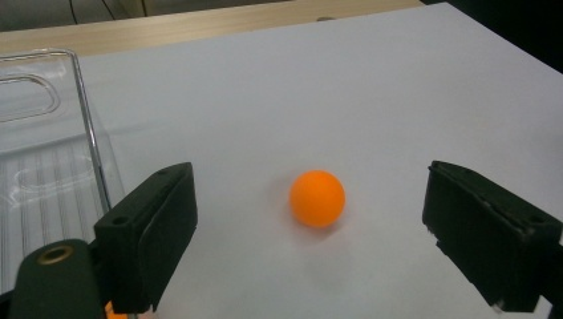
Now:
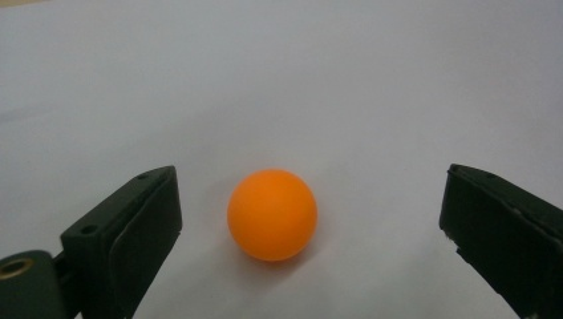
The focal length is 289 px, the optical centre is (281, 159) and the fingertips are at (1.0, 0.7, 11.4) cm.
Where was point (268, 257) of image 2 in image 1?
[313, 224]
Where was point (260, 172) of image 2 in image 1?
[309, 172]
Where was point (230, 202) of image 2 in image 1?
[290, 190]
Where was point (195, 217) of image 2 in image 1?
[262, 200]
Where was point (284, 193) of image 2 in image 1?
[325, 185]
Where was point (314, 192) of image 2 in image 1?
[343, 185]
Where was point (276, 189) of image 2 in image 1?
[320, 182]
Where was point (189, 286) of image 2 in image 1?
[261, 240]
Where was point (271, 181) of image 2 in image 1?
[317, 177]
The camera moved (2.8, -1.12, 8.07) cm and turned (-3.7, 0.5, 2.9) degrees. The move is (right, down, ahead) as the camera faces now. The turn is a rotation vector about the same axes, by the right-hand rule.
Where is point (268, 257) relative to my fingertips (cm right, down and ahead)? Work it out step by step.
Match in image 1: (313, 224)
Lens distortion: small
With the camera's turn undone = (313, 224) rotated by (3.7, -0.5, -2.9) degrees = (313, 203)
Parallax in y = 203 - 257 = -54 px
Pixels from centre = 203 - 159 = 44 px
Depth = (focal length * move down - pixels from centre * move ahead) / parallax = (289 * (-1.12) - 44 * 8.07) / (-54) = (-323.68 - 355.08) / (-54) = -678.76 / (-54) = 12.6 cm
Right of the camera = (x - centre x) * depth / focal length = (268 - 281) * 12.6 / 289 = -0.6 cm
Down from the camera = (y - centre y) * depth / focal length = (257 - 159) * 12.6 / 289 = 4.3 cm
From the fingertips = (right, down, depth) - fingertips = (-0.6, 4.3, 12.6) - (1.0, 0.7, 11.4) = (-1.6, 3.6, 1.2) cm
Between the fingers? no
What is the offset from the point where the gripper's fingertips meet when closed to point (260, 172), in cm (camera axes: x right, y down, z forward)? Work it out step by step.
Match in image 1: (309, 172)
Lens distortion: small
With the camera's turn undone = (309, 172) rotated by (3.7, -0.5, -2.9) degrees = (307, 152)
Parallax in x = 307 - 260 = 47 px
Pixels from centre = 307 - 281 = 26 px
Depth = (focal length * move right - pixels from centre * move ahead) / parallax = (289 * 2.8 - 26 * 8.07) / 47 = (809.2 - 209.82) / 47 = 599.38 / 47 = 12.8 cm
Right of the camera = (x - centre x) * depth / focal length = (260 - 281) * 12.8 / 289 = -0.9 cm
Down from the camera = (y - centre y) * depth / focal length = (172 - 159) * 12.8 / 289 = 0.6 cm
From the fingertips = (right, down, depth) - fingertips = (-0.9, 0.6, 12.8) - (1.0, 0.7, 11.4) = (-1.9, -0.1, 1.4) cm
Between the fingers? maybe
